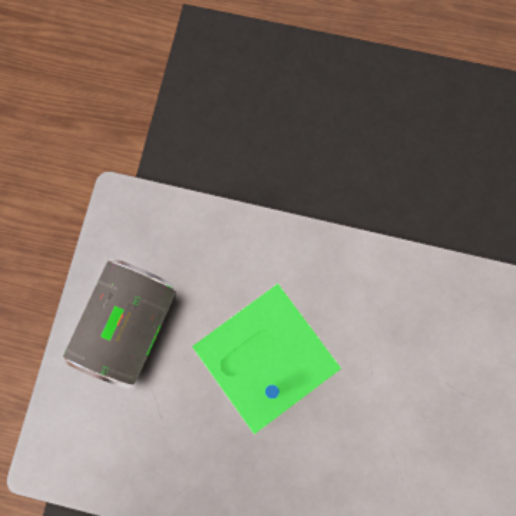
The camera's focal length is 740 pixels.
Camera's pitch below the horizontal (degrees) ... 79°
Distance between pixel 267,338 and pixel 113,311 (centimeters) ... 15.3 centimetres
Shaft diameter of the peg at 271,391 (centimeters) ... 1.3 centimetres
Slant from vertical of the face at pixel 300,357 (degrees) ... 90°
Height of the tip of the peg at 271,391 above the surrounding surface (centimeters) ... 1.4 centimetres
